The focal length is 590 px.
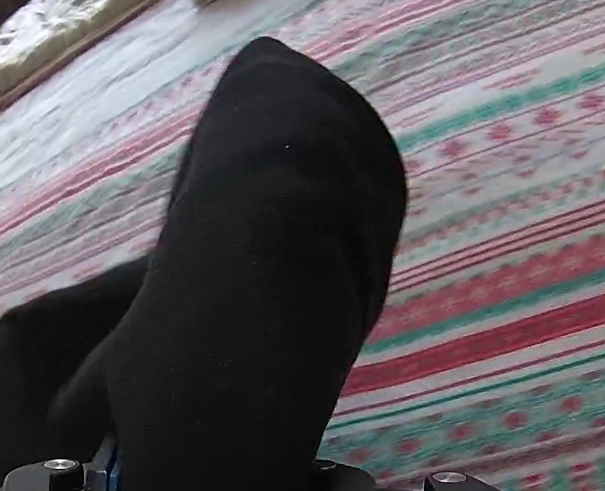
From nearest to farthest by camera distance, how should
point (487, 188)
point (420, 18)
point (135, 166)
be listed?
point (487, 188) < point (420, 18) < point (135, 166)

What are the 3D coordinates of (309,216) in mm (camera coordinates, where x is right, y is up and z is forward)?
(2, 6, 127)

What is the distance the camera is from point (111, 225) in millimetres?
490

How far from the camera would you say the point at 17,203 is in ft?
2.25

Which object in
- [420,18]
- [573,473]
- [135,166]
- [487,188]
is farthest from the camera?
[135,166]

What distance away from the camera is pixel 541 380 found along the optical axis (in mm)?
210

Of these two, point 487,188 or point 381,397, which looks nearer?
point 381,397

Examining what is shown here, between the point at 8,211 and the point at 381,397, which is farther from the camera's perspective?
the point at 8,211

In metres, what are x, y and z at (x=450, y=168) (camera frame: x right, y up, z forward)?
(0.081, 0.042, 0.315)

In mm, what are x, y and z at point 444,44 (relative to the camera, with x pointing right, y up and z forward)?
(105, 143, 402)

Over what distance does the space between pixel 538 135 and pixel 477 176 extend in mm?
42

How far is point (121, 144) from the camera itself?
1.992 ft

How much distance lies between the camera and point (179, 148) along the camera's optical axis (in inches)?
19.99

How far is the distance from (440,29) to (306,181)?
0.34m

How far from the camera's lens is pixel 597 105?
286 mm

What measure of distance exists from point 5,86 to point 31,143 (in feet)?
1.46

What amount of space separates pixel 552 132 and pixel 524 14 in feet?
0.44

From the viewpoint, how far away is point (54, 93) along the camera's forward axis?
0.99 metres

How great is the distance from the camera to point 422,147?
339 mm

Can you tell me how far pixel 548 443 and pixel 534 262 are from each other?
8.4 cm

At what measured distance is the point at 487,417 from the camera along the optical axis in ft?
0.69

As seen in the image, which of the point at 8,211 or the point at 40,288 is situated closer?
the point at 40,288

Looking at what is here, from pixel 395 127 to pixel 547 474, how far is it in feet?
0.78
